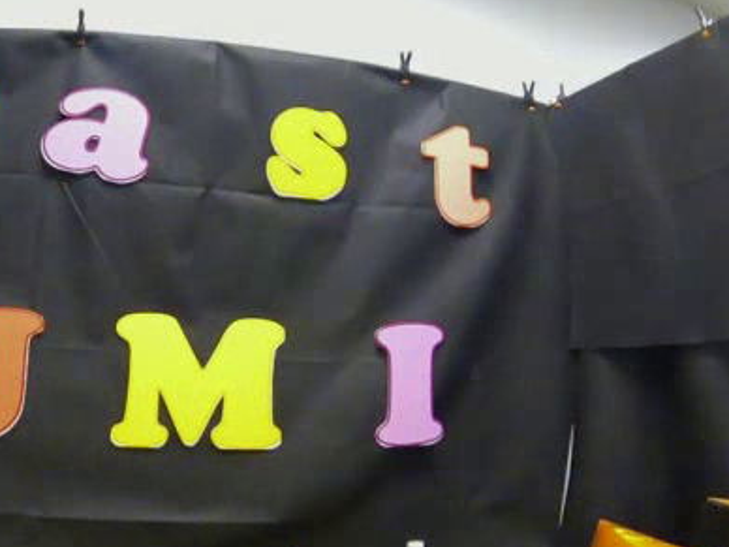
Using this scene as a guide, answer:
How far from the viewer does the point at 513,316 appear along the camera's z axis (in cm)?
131.5

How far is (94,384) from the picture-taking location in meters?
1.012

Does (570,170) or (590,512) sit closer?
(590,512)

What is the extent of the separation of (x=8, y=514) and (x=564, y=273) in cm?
132.8

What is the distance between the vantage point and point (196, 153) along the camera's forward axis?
1196 millimetres

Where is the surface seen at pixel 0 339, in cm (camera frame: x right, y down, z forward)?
(-66.3, 13.6, 95.3)

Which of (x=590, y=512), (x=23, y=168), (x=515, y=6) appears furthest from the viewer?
(x=515, y=6)

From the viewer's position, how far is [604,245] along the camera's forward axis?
1382mm

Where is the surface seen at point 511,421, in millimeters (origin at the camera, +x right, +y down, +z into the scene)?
(335, 345, 1243)

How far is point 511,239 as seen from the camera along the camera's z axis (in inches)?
53.67

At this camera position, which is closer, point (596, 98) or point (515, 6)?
point (596, 98)

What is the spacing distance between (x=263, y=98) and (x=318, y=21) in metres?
0.585

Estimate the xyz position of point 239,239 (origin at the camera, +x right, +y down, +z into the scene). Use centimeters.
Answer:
(-24.9, -7.8, 119.0)

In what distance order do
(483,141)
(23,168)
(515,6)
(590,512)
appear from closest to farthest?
(23,168) → (590,512) → (483,141) → (515,6)

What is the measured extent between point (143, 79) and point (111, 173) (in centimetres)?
26.9

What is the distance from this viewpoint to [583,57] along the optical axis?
6.576 ft

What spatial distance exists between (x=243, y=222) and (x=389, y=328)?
386 mm

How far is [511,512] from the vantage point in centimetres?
117.9

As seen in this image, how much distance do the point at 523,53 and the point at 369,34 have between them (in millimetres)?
596

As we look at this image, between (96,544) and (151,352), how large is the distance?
439 mm

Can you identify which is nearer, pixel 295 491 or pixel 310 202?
pixel 295 491

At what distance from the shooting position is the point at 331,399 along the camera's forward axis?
1.164 m

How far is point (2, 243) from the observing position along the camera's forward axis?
99.7 cm
